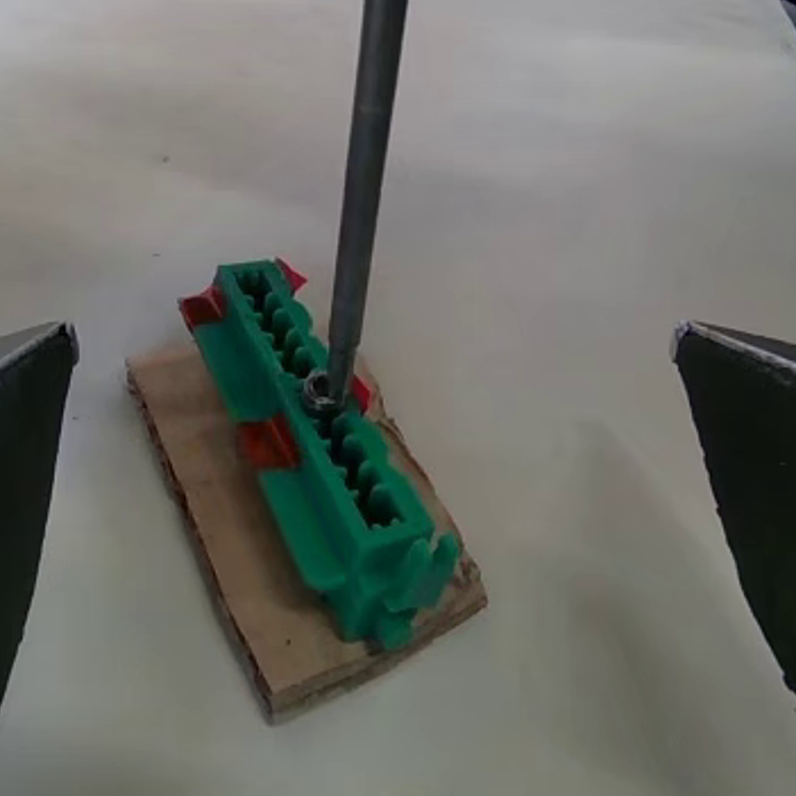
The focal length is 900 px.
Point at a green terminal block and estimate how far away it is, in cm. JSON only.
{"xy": [357, 527], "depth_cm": 8.8}
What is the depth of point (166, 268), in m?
0.138
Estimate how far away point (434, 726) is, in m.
0.088
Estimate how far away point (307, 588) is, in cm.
9.6
